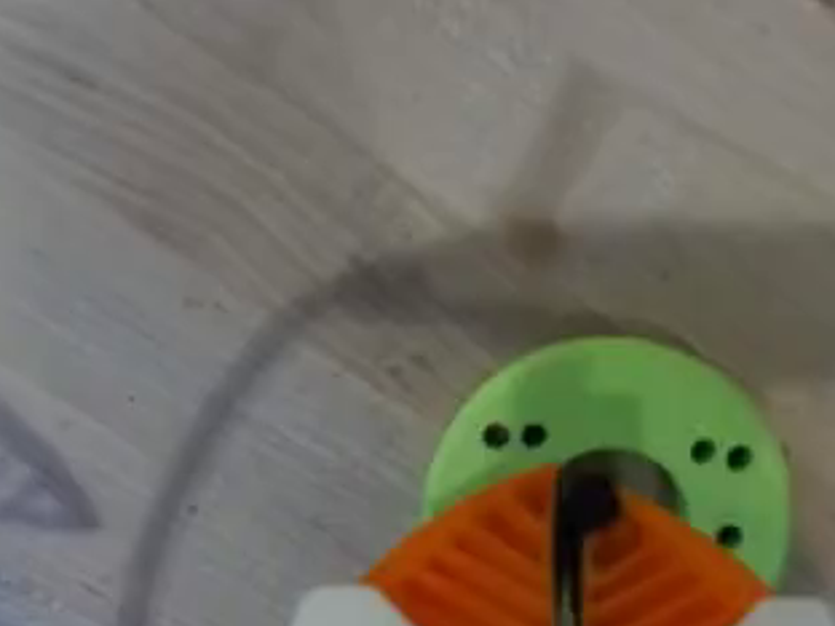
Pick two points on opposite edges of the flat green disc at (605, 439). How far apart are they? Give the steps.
Real size ~ 7.9 cm
Edge pixels: (459, 411), (787, 476)
Size in pixels = sqrt((787 - 459)**2 + (476 - 411)**2) = 334 px
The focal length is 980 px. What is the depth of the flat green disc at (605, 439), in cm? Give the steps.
Distance = focal length * real size / size in pixels = 980 * 7.9 / 334 = 23.2 cm
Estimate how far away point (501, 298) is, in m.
0.238
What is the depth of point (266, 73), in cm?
22.6
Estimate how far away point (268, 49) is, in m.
0.225
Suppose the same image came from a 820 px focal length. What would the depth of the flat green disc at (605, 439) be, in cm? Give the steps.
Distance = focal length * real size / size in pixels = 820 * 7.9 / 334 = 19.4 cm
